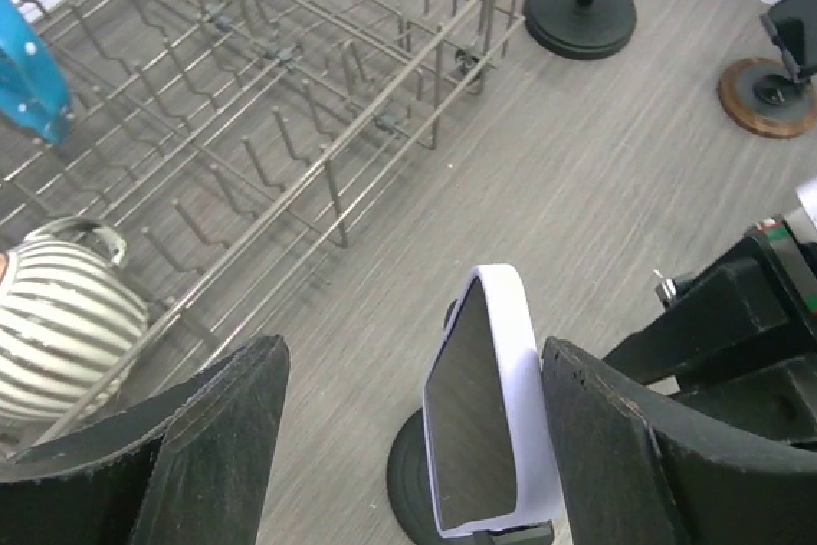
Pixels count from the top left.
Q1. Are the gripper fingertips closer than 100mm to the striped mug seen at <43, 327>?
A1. nope

